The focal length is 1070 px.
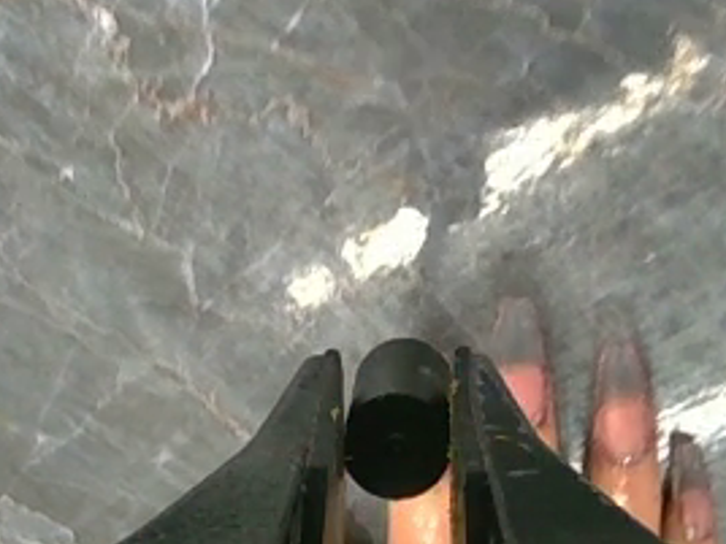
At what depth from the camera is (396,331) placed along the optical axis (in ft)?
0.669

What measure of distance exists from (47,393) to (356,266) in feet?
0.254

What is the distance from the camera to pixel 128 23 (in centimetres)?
17.8

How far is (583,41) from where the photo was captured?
16.6 centimetres

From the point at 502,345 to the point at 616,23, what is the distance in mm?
59

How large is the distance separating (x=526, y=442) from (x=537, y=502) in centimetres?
1.7

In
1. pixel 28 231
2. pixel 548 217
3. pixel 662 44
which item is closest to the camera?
pixel 662 44

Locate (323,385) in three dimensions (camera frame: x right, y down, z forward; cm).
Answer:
(-0.5, 1.4, 13.3)

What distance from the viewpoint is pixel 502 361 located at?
0.615 feet

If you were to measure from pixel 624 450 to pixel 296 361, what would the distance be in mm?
66

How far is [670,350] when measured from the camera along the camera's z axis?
0.196 m

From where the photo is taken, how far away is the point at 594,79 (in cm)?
16.9

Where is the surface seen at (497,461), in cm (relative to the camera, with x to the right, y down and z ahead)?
(1.3, 1.9, 10.5)

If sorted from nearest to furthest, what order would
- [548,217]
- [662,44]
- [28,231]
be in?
1. [662,44]
2. [548,217]
3. [28,231]

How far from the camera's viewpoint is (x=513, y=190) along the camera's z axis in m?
0.183

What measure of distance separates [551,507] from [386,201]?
10.1 centimetres

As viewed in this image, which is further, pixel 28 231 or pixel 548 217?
pixel 28 231

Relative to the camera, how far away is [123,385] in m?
0.224

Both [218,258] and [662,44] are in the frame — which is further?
[218,258]

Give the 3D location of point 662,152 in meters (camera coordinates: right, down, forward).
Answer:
(0.050, -0.020, 0.174)

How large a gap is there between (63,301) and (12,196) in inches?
0.96

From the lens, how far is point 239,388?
0.219 meters
